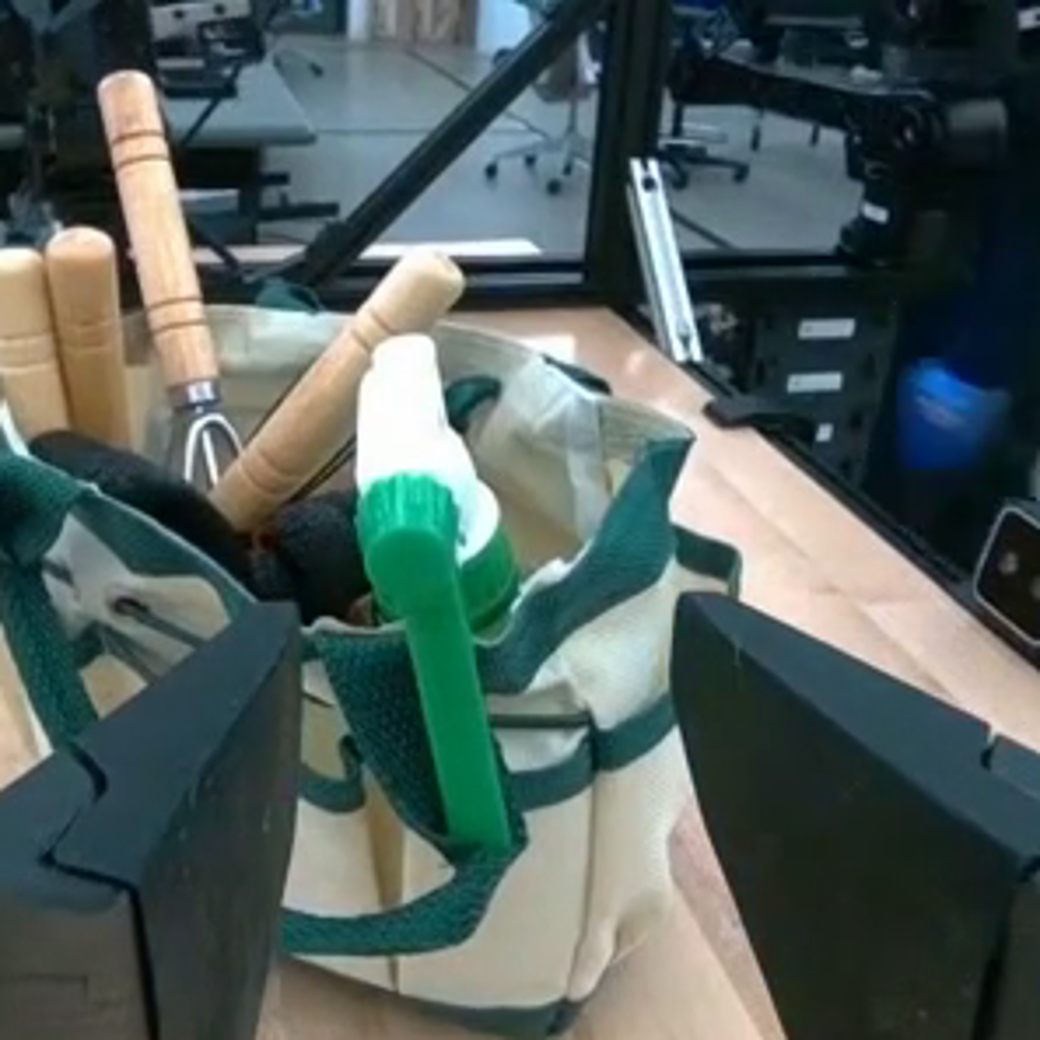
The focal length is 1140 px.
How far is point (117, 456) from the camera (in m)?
0.273
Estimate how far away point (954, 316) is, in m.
0.866
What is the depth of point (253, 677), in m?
0.086
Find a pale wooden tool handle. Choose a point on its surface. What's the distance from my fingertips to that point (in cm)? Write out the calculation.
Where the fingertips would meet: pixel (478, 634), depth ≈ 11.0 cm
Pale wooden tool handle: pixel (8, 271), depth ≈ 28.5 cm
Ahead = object depth - fingertip depth = 28.5 - 11.0 = 17.5 cm
Right of the fingertips ≈ -10.2 cm
Down from the fingertips ≈ -6.1 cm
Distance = √(ahead² + right² + down²) = √(17.5² + (-10.2)² + (-6.1)²) = 21.2 cm
